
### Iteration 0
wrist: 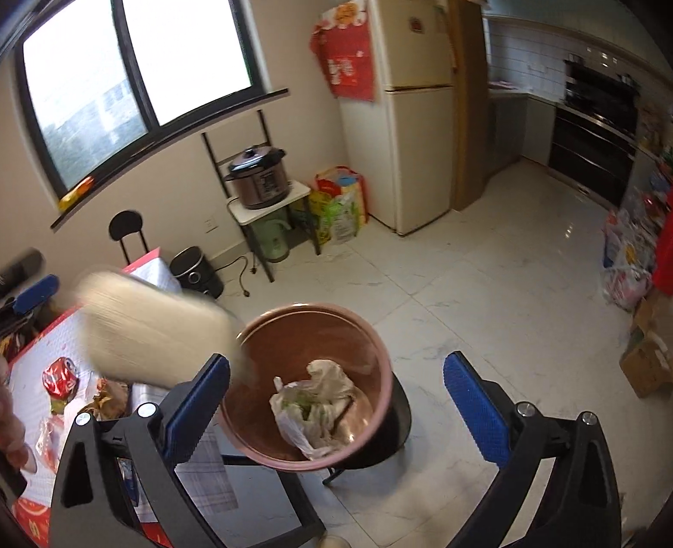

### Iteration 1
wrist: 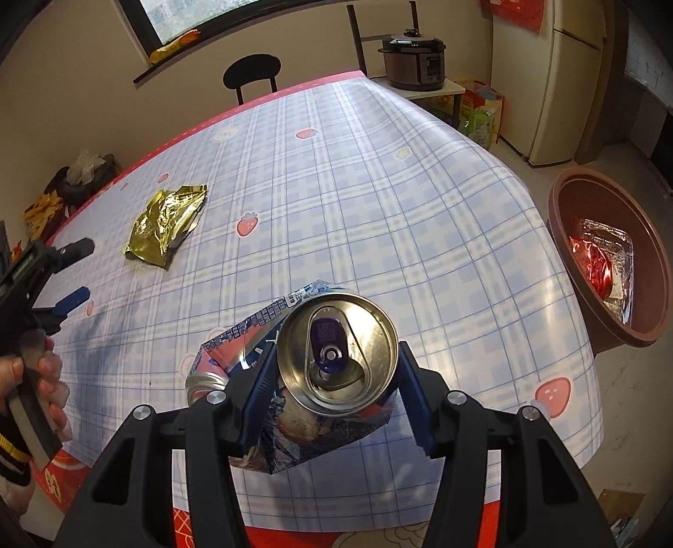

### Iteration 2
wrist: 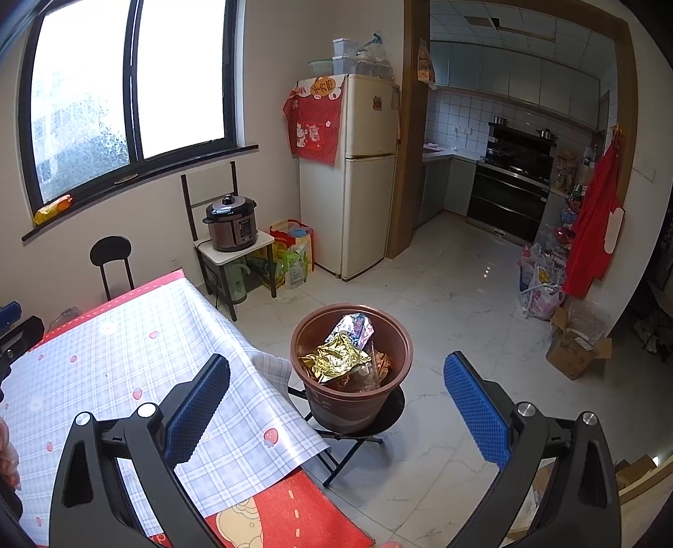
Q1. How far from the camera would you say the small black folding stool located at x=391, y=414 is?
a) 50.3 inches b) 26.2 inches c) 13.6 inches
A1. b) 26.2 inches

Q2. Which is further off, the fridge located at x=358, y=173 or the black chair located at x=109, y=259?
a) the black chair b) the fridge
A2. b) the fridge

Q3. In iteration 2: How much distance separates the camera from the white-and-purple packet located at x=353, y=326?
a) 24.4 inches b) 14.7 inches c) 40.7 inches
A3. a) 24.4 inches

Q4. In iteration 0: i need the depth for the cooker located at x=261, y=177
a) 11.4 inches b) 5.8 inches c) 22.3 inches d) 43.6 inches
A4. d) 43.6 inches

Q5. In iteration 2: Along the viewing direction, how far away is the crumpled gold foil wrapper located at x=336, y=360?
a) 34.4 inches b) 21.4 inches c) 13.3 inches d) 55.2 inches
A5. b) 21.4 inches

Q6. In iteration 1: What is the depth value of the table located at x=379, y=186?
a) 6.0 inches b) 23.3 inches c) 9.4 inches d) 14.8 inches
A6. c) 9.4 inches

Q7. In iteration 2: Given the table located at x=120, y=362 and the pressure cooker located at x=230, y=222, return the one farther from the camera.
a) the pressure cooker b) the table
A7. a) the pressure cooker

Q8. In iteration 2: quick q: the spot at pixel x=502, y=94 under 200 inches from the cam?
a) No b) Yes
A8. b) Yes

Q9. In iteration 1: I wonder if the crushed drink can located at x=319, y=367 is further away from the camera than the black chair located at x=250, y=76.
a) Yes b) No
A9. b) No

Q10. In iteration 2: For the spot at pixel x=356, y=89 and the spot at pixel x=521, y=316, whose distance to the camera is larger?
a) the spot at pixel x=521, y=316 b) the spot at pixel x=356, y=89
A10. a) the spot at pixel x=521, y=316

